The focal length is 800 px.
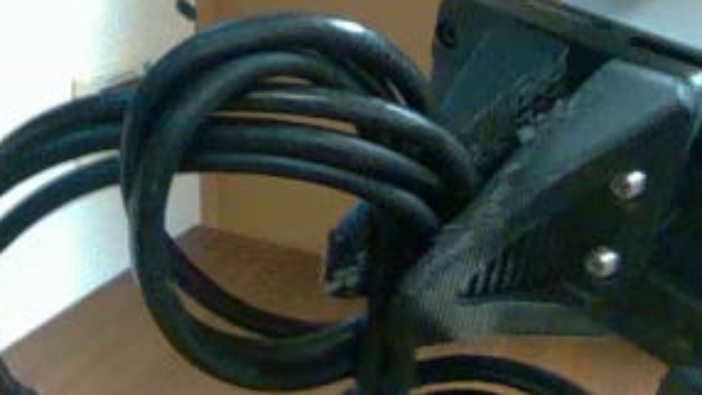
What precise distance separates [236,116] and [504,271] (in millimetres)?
74

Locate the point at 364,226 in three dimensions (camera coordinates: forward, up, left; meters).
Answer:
(0.162, -0.006, -0.002)

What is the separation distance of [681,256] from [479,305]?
6.2cm

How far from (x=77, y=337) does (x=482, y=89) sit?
76.0 centimetres

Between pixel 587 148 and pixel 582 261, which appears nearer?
pixel 587 148

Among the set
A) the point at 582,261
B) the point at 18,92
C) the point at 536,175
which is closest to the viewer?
the point at 536,175

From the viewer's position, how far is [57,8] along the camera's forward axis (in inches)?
31.18

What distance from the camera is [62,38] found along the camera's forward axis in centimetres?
80.4

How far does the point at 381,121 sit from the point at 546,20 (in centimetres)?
7.1

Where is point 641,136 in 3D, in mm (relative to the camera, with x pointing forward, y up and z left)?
(172, 13, -60)

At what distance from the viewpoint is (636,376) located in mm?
843

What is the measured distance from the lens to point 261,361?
0.533 ft

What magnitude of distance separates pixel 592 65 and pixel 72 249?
79.6 cm

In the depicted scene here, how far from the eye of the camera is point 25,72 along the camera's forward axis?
0.766 metres

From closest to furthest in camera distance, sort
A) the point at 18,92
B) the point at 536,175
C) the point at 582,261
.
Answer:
the point at 536,175, the point at 582,261, the point at 18,92

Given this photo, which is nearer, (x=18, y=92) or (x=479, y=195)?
(x=479, y=195)

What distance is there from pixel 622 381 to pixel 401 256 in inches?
29.20

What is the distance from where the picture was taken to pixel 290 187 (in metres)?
1.052

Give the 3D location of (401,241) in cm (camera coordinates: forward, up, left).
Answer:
(16.1, -0.8, -0.9)

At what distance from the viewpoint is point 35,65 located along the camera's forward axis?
77.8 cm

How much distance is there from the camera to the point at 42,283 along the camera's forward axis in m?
0.851

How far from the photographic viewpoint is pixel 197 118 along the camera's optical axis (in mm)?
138
